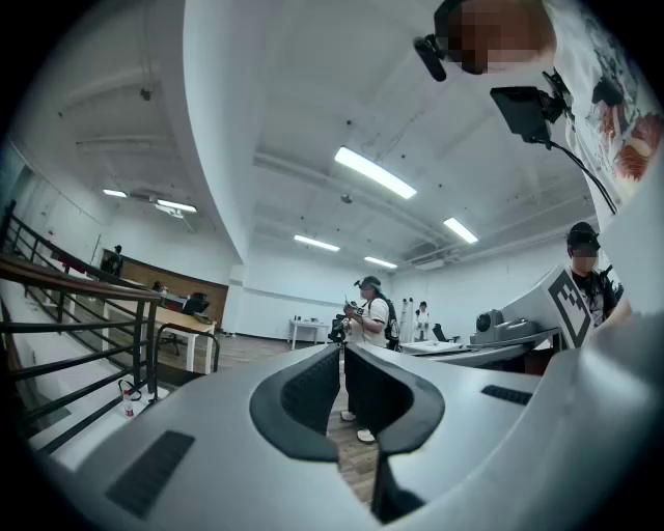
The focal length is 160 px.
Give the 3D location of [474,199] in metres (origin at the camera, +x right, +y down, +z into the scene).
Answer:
(2.856, -1.382, 2.463)

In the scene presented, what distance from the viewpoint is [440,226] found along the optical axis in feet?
11.481

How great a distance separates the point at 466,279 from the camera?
3.578m

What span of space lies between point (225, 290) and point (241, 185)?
10.318 ft

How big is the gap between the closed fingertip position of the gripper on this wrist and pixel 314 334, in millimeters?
5150

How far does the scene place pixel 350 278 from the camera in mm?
5572

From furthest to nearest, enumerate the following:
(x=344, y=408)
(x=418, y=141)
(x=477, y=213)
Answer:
(x=477, y=213) → (x=418, y=141) → (x=344, y=408)

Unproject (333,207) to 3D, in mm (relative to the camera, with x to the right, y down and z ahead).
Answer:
(-62, -1307, 3372)

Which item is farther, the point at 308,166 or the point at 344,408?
the point at 308,166

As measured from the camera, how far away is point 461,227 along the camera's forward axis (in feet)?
7.522

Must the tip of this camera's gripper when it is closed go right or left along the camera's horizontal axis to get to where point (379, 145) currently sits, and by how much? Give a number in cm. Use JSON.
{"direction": "right", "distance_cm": 63.7}

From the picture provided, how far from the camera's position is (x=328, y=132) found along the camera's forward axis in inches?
73.17

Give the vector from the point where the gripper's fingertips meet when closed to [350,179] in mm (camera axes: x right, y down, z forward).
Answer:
(246, -1647, 2552)

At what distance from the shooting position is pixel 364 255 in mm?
5284

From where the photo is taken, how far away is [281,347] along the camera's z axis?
357.5 cm

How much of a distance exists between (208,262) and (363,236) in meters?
4.576

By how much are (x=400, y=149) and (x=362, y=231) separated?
7.739 ft

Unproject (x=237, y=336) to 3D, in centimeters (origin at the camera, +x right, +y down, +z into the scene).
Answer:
(-272.6, 193.5, 367.4)

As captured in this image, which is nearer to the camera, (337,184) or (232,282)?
(337,184)

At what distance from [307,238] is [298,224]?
50.2cm

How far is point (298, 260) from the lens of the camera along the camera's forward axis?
16.129 feet

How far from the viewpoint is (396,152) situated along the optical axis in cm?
203.3

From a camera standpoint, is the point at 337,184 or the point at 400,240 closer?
the point at 337,184

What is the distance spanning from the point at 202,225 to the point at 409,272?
23.312ft

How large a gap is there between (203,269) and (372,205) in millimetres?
4731

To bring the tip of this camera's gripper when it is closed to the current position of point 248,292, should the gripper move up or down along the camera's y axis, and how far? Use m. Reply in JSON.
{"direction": "down", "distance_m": 0.723}

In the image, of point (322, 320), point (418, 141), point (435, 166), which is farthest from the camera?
point (322, 320)
